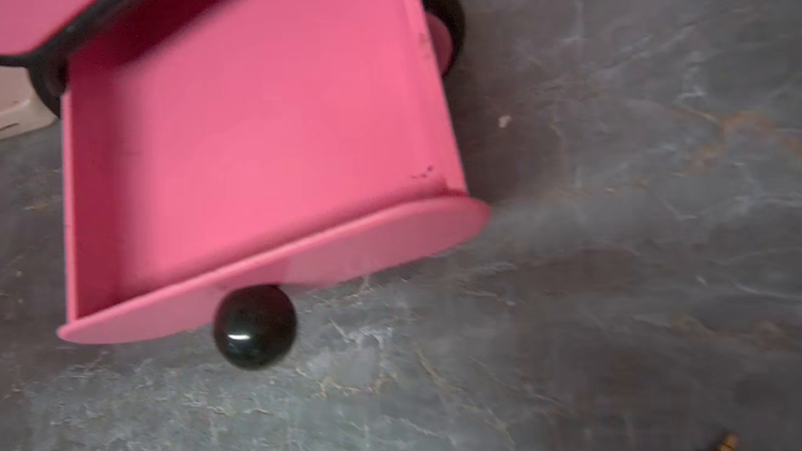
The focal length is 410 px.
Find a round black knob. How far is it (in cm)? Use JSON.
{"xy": [255, 323], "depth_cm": 14.1}
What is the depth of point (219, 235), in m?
0.184
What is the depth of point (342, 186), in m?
0.166
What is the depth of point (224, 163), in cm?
19.0
